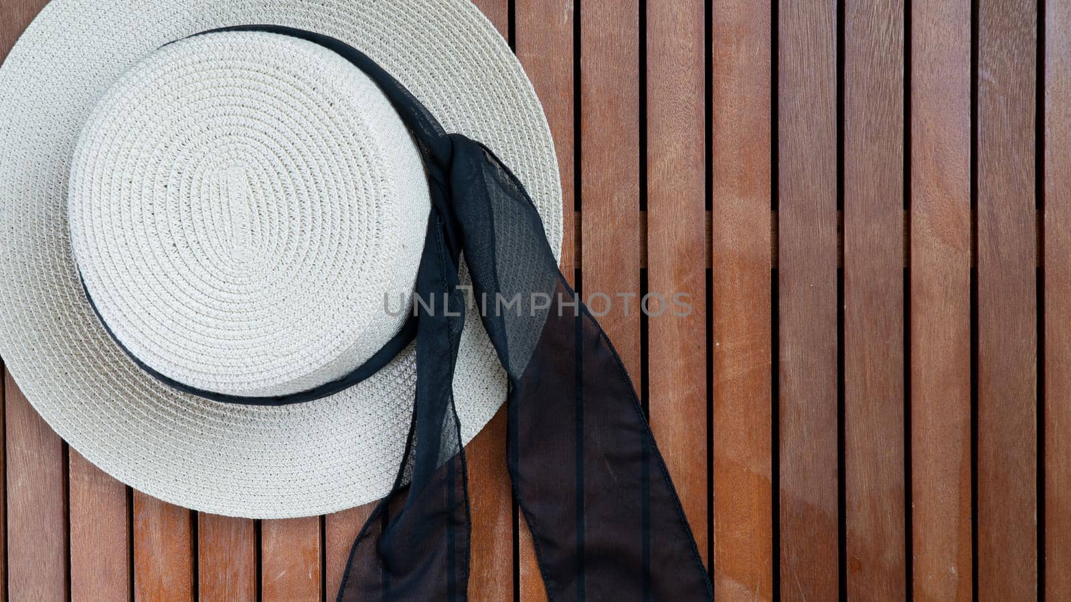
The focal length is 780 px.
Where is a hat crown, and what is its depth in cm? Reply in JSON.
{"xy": [249, 215], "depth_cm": 37.7}
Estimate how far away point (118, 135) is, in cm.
37.6
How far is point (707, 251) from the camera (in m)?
0.49
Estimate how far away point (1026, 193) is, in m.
0.50
